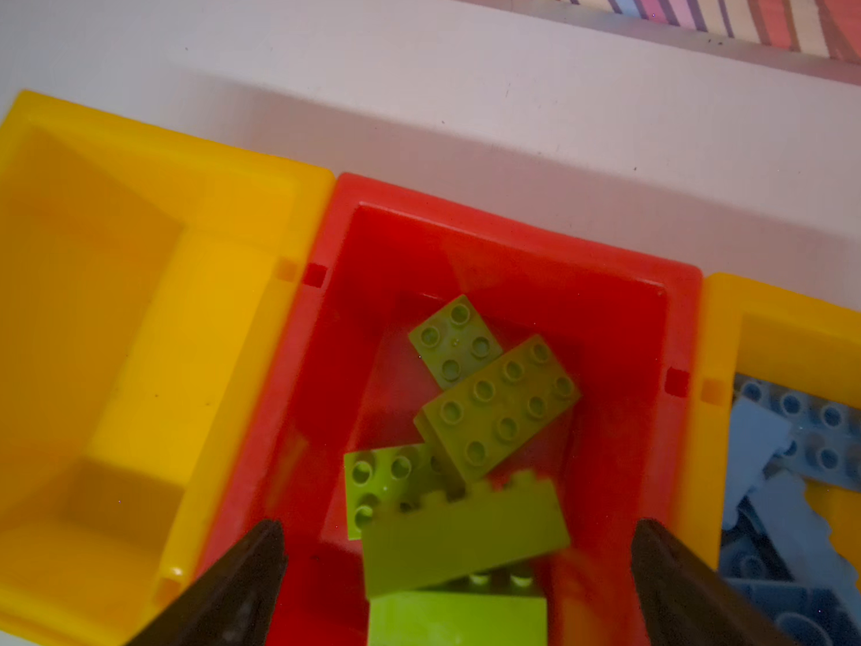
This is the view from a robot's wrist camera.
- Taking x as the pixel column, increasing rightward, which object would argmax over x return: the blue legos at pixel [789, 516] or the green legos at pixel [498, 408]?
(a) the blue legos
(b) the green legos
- a
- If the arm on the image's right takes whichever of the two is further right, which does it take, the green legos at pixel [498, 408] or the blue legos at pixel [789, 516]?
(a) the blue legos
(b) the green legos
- a
